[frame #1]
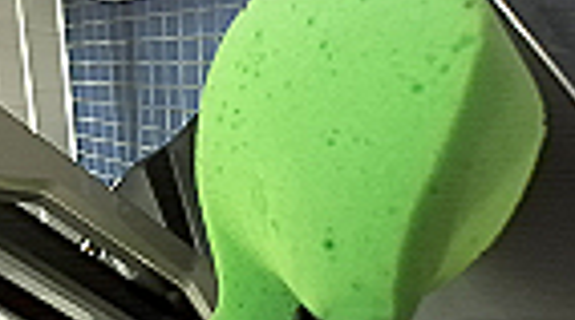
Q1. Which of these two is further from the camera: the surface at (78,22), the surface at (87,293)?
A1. the surface at (78,22)

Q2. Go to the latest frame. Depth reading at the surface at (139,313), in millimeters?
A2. 245 millimetres

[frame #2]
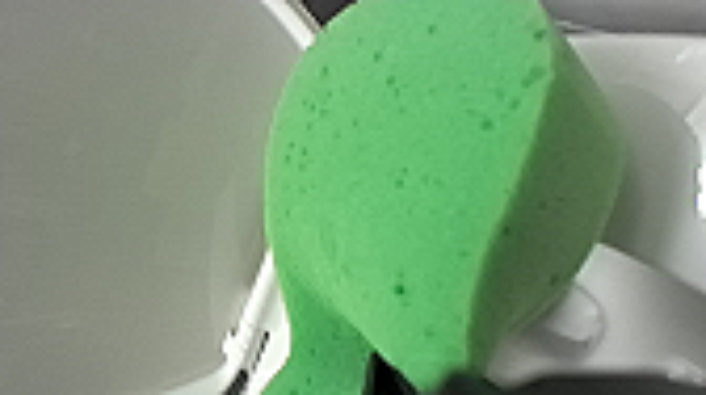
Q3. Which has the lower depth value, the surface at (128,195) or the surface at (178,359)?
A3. the surface at (128,195)

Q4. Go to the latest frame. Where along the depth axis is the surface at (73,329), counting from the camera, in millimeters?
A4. 233 millimetres

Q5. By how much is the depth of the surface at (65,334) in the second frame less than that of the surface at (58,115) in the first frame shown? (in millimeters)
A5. 807 millimetres

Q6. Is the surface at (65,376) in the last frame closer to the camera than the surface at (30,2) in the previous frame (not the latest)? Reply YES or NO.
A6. YES

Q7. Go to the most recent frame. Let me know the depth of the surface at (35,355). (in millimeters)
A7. 227 millimetres

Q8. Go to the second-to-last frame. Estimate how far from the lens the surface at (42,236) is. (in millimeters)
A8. 226 millimetres

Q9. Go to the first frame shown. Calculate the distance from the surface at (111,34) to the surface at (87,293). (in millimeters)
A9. 848 millimetres

